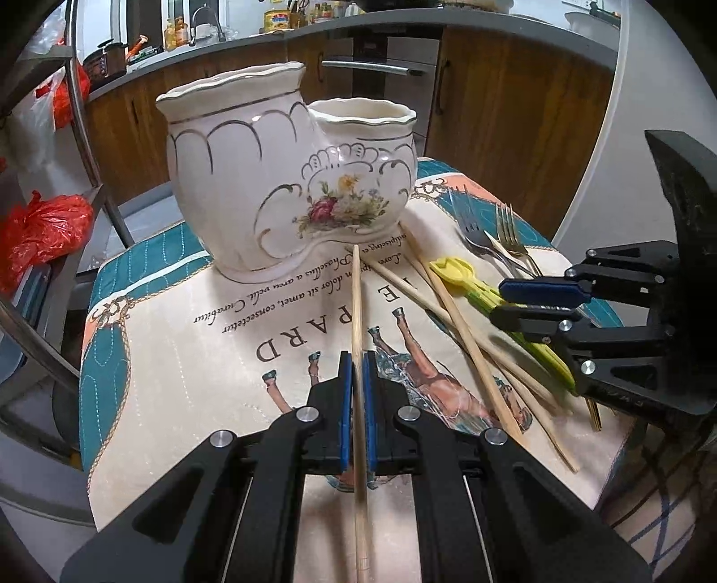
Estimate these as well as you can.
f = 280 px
In this picture, how far from the camera is the white floral ceramic utensil holder at (287, 180)? (Unit: cm) Round it.
Answer:
13 cm
Can you tell me which is farther away, the spot at pixel (397, 286) or the tablecloth at (179, 359)?
Answer:
the spot at pixel (397, 286)
Would you say the spot at pixel (537, 413) is behind the spot at pixel (491, 89), depth-wise, from the camera's view? (Y/N)
Answer:
N
At what distance from the camera does the spot at pixel (333, 279) appear? (Unit: cm) Round it.
Answer:
19 cm
